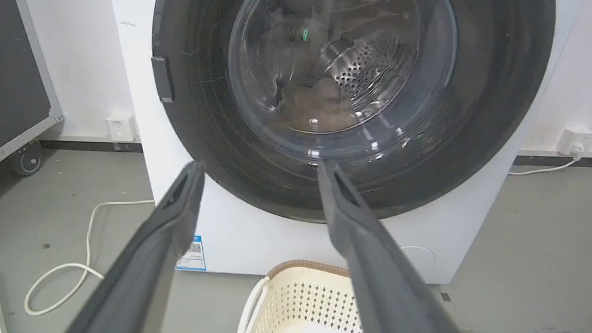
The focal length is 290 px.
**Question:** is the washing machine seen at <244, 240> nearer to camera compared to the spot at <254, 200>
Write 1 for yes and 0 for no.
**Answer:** 0

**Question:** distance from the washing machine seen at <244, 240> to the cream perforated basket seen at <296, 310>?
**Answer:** approx. 16.8 centimeters

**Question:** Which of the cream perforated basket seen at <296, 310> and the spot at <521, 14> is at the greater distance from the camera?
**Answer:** the cream perforated basket seen at <296, 310>

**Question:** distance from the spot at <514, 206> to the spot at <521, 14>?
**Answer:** approx. 79.5 centimeters

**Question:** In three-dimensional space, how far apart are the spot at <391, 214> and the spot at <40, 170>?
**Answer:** approx. 122.0 centimeters

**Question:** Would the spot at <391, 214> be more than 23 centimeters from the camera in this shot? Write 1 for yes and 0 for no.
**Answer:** 1

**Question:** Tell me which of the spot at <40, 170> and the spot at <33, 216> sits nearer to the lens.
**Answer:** the spot at <33, 216>

